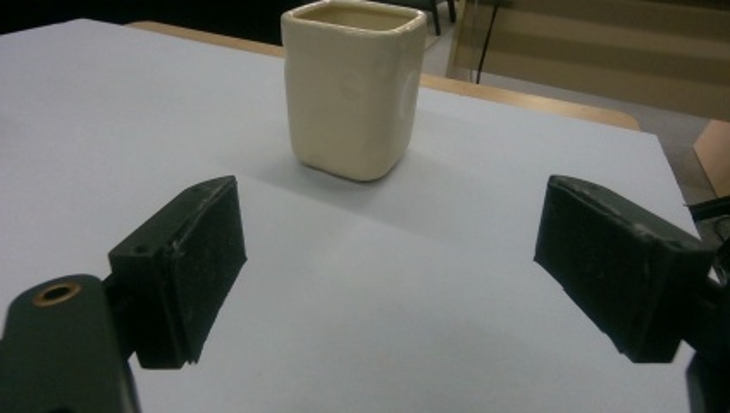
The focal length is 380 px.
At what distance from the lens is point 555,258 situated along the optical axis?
9.6cm

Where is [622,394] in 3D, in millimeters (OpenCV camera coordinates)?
(115, 84, 165)

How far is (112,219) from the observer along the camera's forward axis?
0.792ft

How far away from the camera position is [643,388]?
0.17 meters

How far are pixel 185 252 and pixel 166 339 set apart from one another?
0.02 m

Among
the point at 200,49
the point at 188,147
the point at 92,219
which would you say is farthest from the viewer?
the point at 200,49

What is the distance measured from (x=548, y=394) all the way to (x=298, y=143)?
0.22 m

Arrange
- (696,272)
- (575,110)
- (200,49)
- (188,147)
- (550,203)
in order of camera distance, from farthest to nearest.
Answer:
(200,49) → (575,110) → (188,147) → (550,203) → (696,272)

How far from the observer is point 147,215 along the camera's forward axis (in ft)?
0.81

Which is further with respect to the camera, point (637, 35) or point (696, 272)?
point (637, 35)

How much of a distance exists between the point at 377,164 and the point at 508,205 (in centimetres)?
9.9

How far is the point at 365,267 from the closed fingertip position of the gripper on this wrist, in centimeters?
11.2

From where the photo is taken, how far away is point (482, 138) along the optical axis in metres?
0.35

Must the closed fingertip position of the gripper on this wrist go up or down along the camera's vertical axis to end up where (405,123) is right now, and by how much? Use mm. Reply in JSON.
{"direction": "up", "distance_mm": 70}

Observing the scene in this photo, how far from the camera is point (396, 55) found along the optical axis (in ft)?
0.74

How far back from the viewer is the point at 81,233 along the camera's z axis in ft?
0.76

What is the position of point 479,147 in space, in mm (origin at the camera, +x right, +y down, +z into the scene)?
(104, -53, 337)

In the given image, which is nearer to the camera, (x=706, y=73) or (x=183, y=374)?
(x=183, y=374)

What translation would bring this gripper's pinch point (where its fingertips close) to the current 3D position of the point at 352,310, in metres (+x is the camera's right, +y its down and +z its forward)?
(-0.015, 0.048, 0.084)

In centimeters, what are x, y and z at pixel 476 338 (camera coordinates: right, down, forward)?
(5.5, 6.6, 18.5)

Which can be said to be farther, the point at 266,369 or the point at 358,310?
the point at 358,310

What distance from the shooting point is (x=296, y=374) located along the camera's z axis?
0.17 metres

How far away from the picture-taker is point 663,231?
0.07 metres

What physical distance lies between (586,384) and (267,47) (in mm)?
584

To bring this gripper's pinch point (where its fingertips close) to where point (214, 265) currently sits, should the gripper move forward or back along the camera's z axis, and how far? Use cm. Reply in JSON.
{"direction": "back", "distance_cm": 2.6}

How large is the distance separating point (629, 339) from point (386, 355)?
11.8 centimetres

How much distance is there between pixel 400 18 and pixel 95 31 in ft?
1.67
